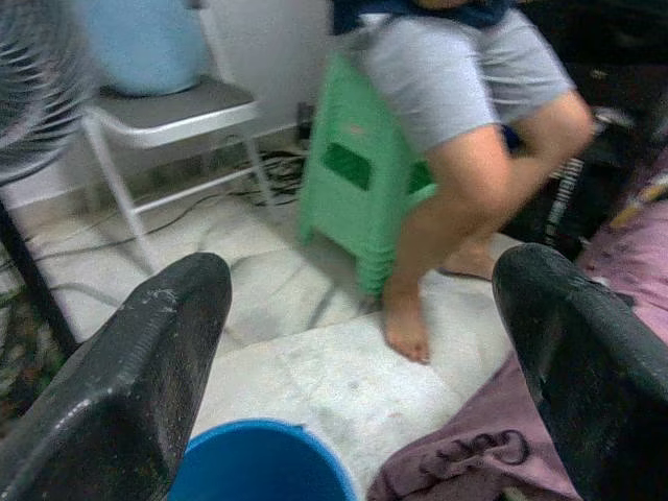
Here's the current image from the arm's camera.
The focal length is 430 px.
depth of the surface at (x=392, y=325)
A rough figure will do.
1003 millimeters
How far away does the surface at (x=392, y=486) sit from the point where this was shot? A rough figure will do.
689 millimeters
Give me the depth of the surface at (x=590, y=284). A rough figure will do.
77 millimeters
Compute the depth of the surface at (x=340, y=159) in camera coordinates. A rough figure will do.
1034 millimeters
